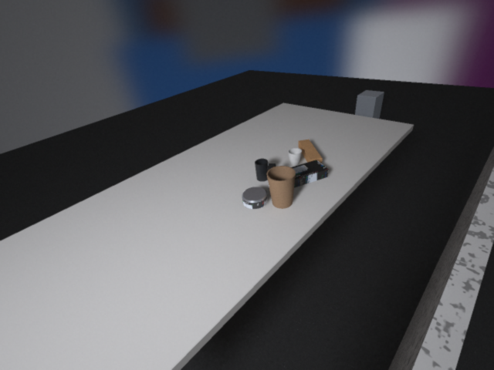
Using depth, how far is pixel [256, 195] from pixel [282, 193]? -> Around 0.096 metres.
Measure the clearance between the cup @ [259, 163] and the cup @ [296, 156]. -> Around 0.108 metres.
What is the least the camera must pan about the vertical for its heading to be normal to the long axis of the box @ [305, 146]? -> Around 85 degrees.
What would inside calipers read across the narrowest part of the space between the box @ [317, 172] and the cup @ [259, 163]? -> Around 0.042 metres.
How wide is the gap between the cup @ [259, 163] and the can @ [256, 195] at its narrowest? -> Around 0.077 metres.
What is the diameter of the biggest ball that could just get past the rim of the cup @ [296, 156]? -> Around 0.049 metres.
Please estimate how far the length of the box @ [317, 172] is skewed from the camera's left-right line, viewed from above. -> Around 20 degrees.
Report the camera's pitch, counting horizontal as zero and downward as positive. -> Around 35 degrees.
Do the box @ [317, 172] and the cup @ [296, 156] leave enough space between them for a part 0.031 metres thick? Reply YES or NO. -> YES.
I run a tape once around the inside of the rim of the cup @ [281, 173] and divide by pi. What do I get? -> Around 0.080 metres.
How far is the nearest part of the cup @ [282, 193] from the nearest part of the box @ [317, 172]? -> Around 0.039 metres.
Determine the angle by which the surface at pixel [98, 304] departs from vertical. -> Around 90 degrees.
